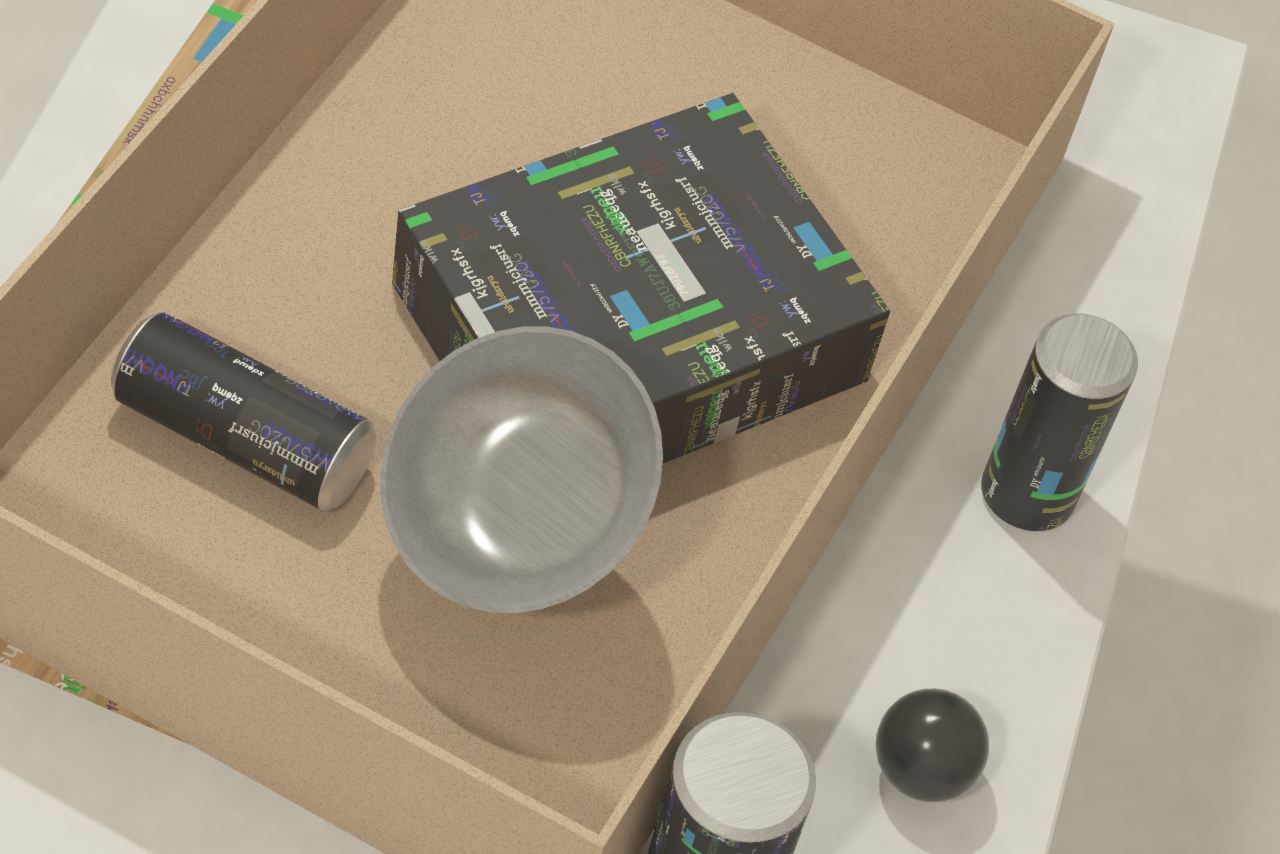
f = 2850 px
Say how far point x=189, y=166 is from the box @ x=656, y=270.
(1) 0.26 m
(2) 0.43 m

1

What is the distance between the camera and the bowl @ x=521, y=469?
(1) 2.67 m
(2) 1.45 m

2

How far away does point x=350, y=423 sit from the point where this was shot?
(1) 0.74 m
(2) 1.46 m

2

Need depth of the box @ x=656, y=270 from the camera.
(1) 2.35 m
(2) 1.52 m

2

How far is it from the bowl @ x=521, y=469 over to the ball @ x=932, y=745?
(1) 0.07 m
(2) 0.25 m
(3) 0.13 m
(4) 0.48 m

2

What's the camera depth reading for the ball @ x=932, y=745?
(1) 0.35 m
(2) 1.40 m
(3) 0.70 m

2

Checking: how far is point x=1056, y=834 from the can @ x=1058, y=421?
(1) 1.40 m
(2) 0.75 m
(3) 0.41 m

2

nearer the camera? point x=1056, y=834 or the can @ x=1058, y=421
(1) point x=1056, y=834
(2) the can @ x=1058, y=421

2

